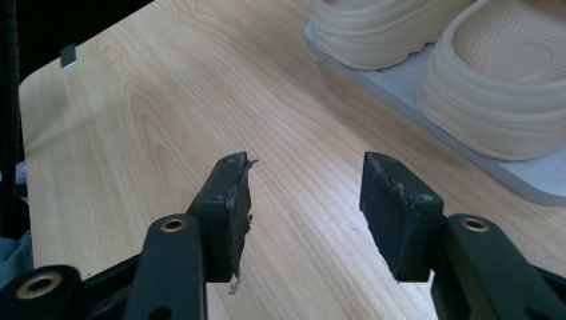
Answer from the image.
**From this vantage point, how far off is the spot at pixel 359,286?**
0.162 meters

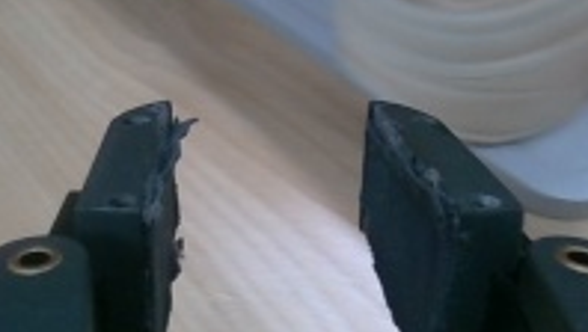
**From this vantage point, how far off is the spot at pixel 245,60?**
0.262 meters

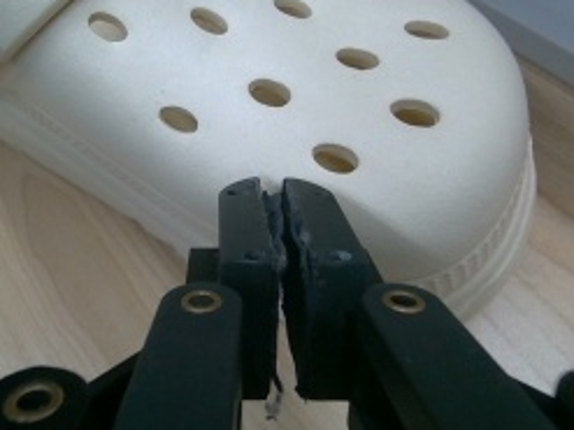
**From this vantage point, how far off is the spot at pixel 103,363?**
0.156 meters

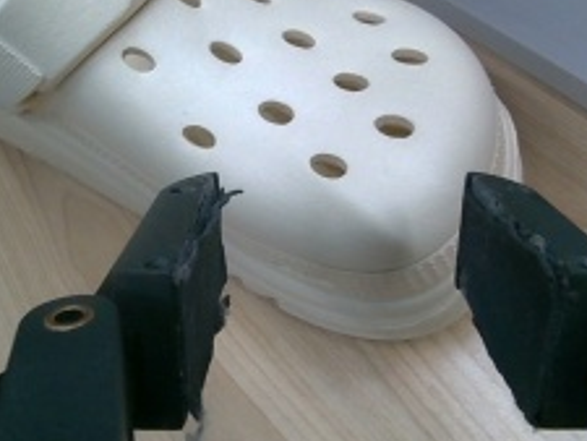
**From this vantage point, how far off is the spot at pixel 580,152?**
0.195 meters

